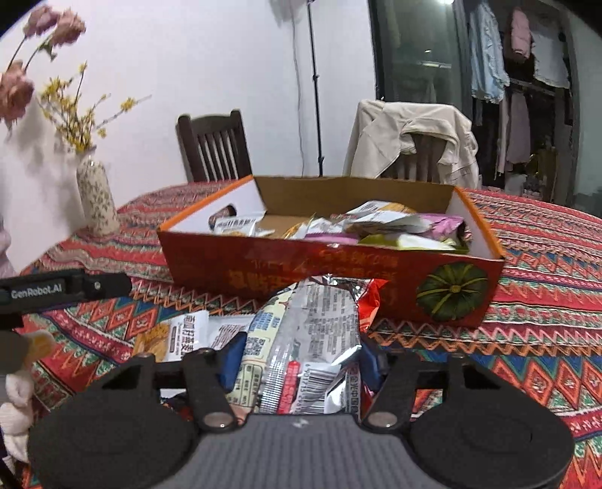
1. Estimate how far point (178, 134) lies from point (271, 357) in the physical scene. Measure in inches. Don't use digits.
Thirty-seven inches
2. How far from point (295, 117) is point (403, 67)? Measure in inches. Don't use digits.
Thirty-five inches
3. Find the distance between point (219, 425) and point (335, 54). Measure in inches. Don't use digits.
Seventy-eight inches
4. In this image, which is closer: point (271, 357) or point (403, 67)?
Point (271, 357)
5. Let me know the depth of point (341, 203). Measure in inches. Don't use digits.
Sixteen inches
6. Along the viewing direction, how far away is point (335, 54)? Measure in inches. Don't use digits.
Fifty-five inches
